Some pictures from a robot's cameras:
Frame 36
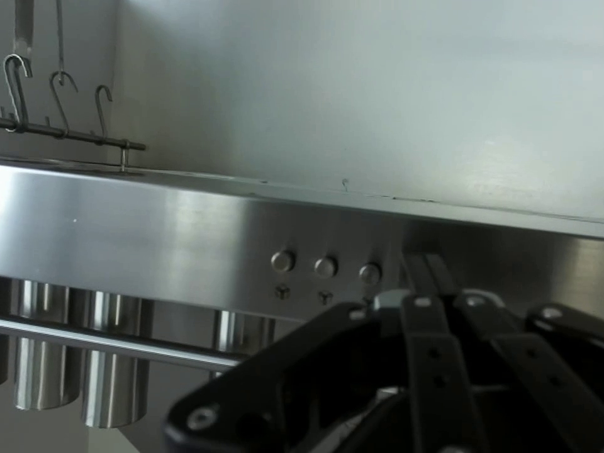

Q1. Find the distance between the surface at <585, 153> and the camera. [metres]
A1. 0.603 m.

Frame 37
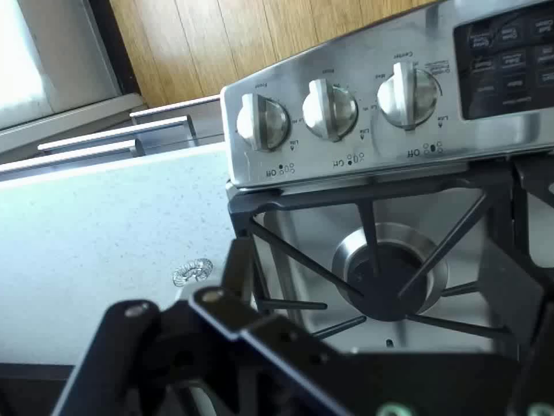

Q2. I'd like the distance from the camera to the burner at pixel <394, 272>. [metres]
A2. 0.432 m.

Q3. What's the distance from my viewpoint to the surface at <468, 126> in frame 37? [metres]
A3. 0.362 m.

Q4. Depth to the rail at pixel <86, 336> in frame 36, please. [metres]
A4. 0.241 m.

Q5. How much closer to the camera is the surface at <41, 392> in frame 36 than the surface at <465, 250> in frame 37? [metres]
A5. 0.152 m.

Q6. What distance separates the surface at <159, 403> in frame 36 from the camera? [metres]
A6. 0.266 m.

